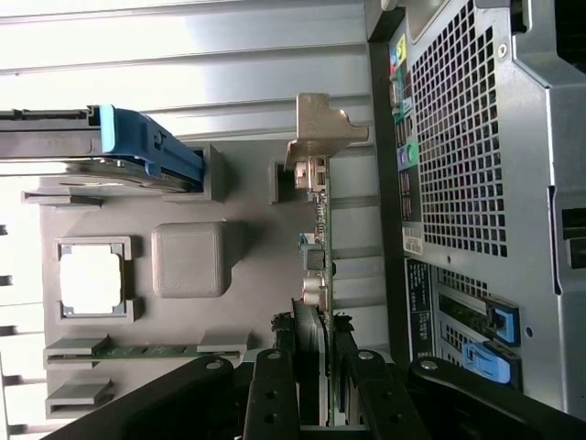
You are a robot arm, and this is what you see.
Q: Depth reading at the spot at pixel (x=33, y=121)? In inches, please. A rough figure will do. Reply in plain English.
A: It's 5 in away.
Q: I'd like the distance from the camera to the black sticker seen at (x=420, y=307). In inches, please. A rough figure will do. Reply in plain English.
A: Somewhere near 11 in.
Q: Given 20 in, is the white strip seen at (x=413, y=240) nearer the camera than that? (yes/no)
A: Yes
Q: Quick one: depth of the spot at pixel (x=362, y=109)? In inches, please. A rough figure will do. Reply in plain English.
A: I'd say 11 in.
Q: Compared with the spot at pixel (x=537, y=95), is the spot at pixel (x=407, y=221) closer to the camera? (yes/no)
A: No
